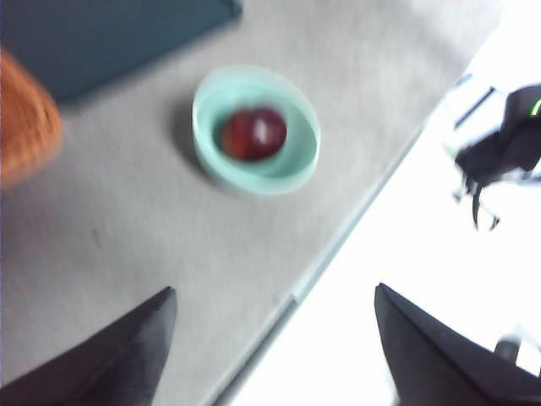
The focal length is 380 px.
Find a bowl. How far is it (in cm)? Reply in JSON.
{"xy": [233, 88], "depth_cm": 37.9}
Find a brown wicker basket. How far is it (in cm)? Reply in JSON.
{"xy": [30, 130], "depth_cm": 26.3}
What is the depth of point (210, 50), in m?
0.422
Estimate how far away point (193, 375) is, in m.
0.296
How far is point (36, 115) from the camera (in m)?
0.262
